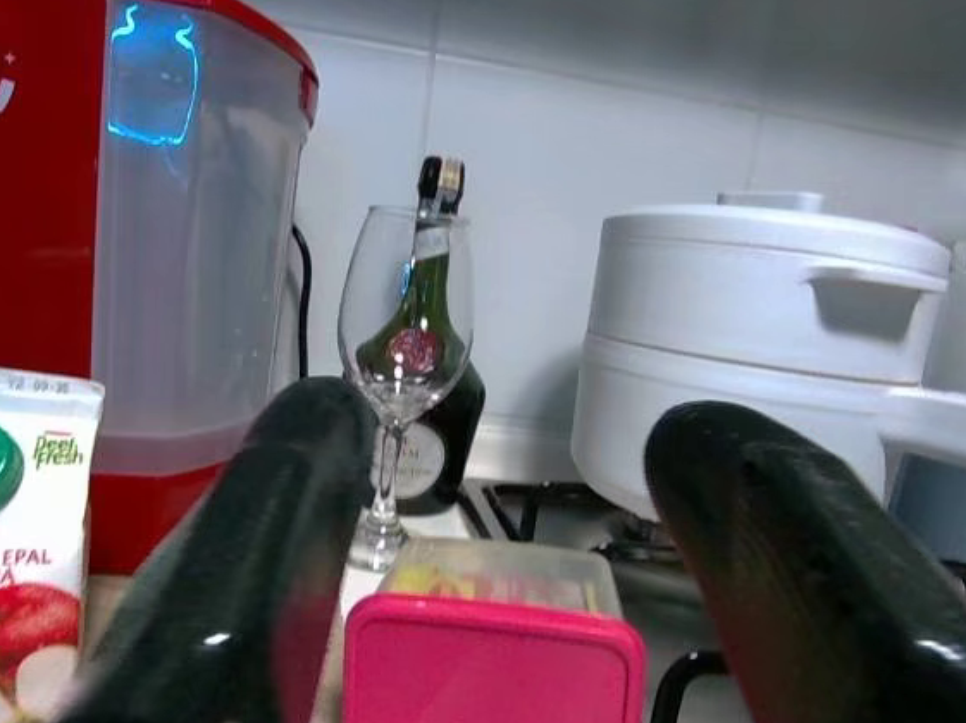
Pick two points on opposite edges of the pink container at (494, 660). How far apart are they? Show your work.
Actual size ≈ 9.1 cm
Edges: (343, 660), (646, 660)
Apparent size = 646 - 343 = 303 px
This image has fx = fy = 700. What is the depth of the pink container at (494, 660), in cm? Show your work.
Distance from the camera = focal length · actual size / apparent size = 700 · 9.1 / 303 = 21.0 cm
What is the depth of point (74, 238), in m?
0.303
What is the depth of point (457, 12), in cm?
54.6
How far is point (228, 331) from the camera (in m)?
0.353
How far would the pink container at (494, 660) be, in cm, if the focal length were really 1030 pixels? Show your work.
Distance from the camera = focal length · actual size / apparent size = 1030 · 9.1 / 303 = 30.9 cm
